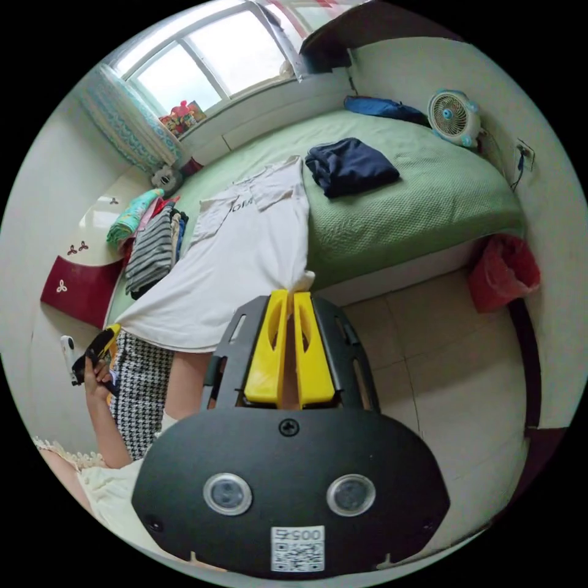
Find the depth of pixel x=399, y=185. 35.4 cm
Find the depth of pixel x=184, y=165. 124.3 cm
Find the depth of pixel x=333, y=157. 39.9 cm
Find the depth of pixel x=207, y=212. 63.4 cm
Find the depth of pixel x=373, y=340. 68.7 cm
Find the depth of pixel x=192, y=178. 127.5 cm
